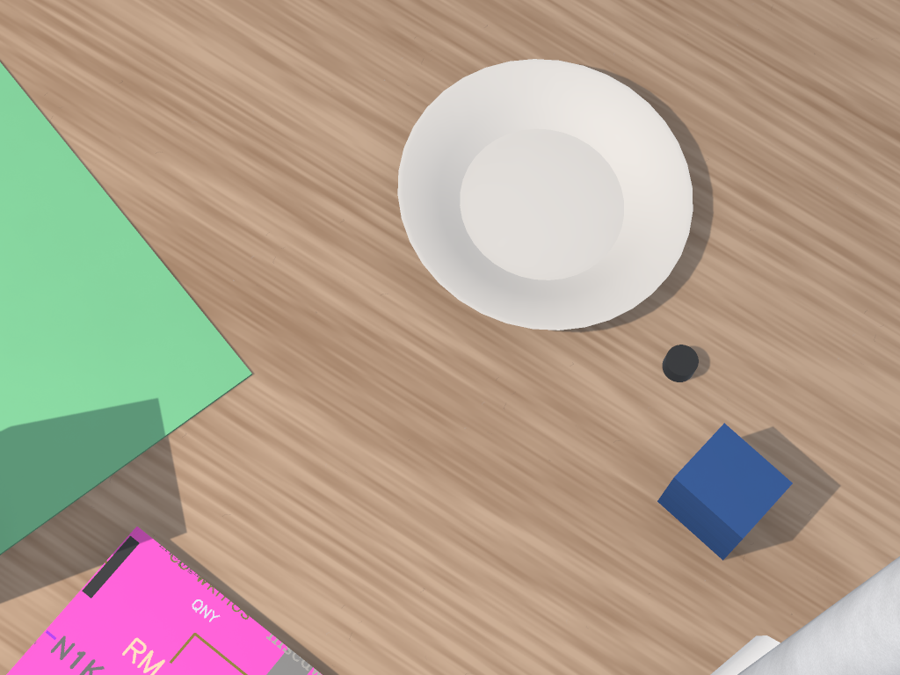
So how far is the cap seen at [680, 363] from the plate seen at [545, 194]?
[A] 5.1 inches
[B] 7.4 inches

[A] 5.1 inches

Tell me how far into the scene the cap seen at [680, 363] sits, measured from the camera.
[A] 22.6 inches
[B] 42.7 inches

[B] 42.7 inches

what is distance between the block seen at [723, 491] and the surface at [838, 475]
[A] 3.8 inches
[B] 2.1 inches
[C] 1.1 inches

[A] 3.8 inches

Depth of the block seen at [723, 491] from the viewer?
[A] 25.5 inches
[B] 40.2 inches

[B] 40.2 inches

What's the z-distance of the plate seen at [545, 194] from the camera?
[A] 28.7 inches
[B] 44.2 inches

[B] 44.2 inches

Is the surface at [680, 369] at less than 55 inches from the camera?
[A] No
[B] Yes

[B] Yes

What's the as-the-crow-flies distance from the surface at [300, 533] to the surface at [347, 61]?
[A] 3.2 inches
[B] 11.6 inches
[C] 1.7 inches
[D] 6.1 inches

[B] 11.6 inches

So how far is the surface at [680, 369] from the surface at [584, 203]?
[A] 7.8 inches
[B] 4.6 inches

[B] 4.6 inches

